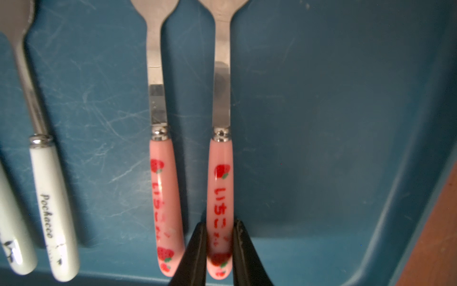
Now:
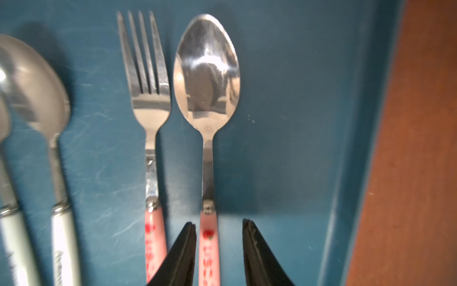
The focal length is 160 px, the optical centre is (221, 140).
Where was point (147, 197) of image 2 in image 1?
[151, 125]
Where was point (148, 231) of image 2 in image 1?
[154, 169]
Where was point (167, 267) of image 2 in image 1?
on the gripper
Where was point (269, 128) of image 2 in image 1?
[329, 19]
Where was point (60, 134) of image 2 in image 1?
[28, 34]
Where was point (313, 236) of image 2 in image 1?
[372, 185]
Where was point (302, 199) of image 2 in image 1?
[364, 132]
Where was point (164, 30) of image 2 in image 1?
out of view
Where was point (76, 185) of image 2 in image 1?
[59, 112]
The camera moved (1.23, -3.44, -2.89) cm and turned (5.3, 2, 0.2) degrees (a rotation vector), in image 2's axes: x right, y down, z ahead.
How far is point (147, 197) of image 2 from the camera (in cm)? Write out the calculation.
In image 1: (151, 125)
Lens distortion: small
With the camera's turn undone = (151, 125) rotated by (-5.3, -2, -0.2) degrees = (145, 140)
Disparity in y = 140 - 197 = -57 px
Pixels from centre = 140 - 140 = 0 px
Depth = (focal length * move down - pixels from centre * move ahead) / disparity = (160 * (-3.44) - 0 * (-2.89)) / (-57) = (-550.4 - 0) / (-57) = -550.4 / (-57) = 9.7 cm
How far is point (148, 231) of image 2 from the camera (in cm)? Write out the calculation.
In image 1: (154, 169)
Lens distortion: small, but non-square pixels can throw off triangulation
Depth by eye ~ 10.2 cm
